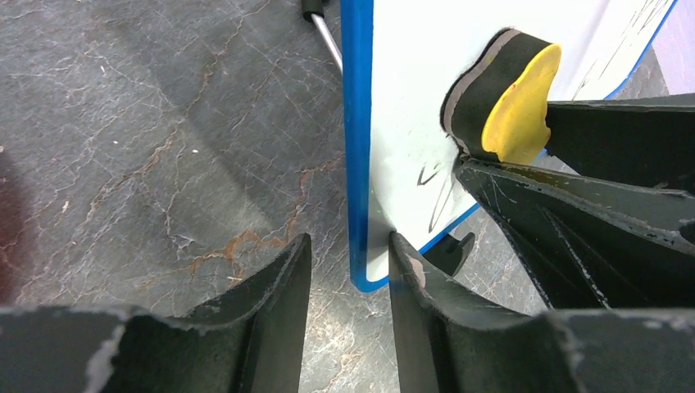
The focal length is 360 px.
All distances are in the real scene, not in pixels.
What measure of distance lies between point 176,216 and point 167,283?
28 mm

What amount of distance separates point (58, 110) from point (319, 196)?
0.110 meters

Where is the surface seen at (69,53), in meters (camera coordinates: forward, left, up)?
(0.134, 0.108, 0.055)

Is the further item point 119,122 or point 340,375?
point 340,375

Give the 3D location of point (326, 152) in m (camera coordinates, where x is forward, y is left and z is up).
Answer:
(0.185, 0.014, 0.023)

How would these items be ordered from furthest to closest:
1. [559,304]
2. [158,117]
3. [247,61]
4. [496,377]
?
1. [247,61]
2. [158,117]
3. [559,304]
4. [496,377]

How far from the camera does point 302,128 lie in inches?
7.05

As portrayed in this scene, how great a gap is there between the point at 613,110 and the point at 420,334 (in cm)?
11.7

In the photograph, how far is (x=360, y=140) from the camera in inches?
3.78

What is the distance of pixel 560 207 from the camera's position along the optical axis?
110 mm

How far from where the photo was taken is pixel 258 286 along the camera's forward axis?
0.089 metres

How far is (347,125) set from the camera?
0.093m

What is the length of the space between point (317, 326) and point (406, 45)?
0.139m

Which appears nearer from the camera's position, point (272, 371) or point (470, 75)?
point (272, 371)

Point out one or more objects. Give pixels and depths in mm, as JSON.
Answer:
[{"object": "board", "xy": [410, 98], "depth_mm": 100}, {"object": "eraser", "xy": [516, 98], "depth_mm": 110}, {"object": "metal rod", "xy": [324, 33], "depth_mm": 187}]

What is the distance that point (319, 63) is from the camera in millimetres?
186

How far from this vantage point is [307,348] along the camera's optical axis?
0.173 meters

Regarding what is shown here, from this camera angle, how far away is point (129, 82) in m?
0.143
